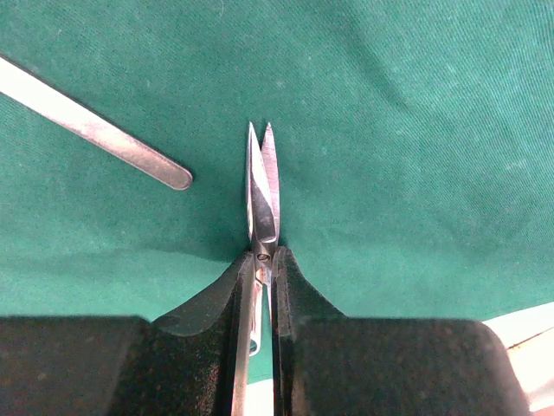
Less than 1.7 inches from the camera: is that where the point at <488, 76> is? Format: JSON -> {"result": false}
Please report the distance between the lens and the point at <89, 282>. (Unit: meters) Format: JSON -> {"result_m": 0.144}
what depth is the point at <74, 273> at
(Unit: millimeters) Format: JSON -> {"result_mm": 139}
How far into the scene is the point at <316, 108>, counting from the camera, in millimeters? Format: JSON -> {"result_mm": 103}
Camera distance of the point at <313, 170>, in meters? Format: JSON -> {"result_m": 0.120}
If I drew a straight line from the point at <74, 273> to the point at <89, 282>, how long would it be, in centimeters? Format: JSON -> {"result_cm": 0.8}
